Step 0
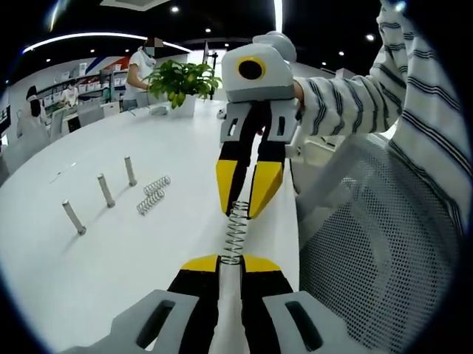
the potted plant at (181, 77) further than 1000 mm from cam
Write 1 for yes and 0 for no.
0
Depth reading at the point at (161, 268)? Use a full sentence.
Relative to the camera, the point at (161, 268) sits at a depth of 142 mm.
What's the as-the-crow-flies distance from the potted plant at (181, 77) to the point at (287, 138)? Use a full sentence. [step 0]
In the real scene, the potted plant at (181, 77) and the point at (287, 138) are separated by 705 mm, point to point.
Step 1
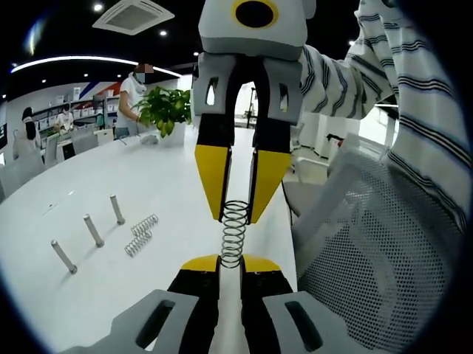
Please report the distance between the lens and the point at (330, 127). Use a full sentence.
The estimated depth of the point at (330, 127) from the camera is 3679 mm.
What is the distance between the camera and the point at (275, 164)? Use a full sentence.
In this image, the depth of the point at (275, 164) is roughly 90 mm.
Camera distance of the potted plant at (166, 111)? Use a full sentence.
The z-distance from the camera to the potted plant at (166, 111) is 636 mm.
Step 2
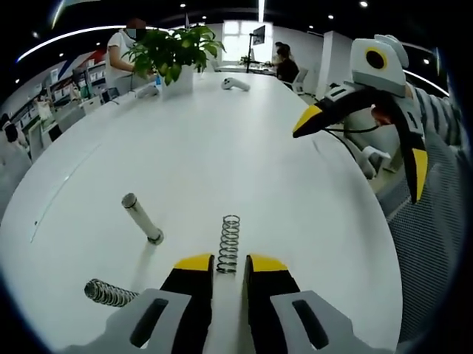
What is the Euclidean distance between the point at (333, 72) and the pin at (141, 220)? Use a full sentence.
The distance separating the point at (333, 72) and the pin at (141, 220) is roughly 4813 mm.
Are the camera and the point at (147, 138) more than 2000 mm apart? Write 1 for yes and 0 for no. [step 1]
0
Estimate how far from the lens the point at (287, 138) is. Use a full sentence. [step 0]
Seen from the camera, the point at (287, 138) lies at a depth of 129 mm.
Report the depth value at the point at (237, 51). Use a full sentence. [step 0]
As far as I can tell, the point at (237, 51) is 111 mm from the camera.
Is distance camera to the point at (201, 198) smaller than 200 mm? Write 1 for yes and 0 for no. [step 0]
0
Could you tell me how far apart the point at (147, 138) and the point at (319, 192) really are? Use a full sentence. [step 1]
The actual distance between the point at (147, 138) and the point at (319, 192) is close to 922 mm.
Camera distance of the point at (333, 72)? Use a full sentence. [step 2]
Measured from the camera, the point at (333, 72) is 2698 mm away.
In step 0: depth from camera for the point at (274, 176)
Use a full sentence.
The distance between the camera and the point at (274, 176) comes out to 118 mm.
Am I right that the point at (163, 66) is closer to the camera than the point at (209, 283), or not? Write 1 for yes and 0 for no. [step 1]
0
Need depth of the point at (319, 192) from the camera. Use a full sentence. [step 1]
The point at (319, 192) appears at a camera distance of 237 mm.
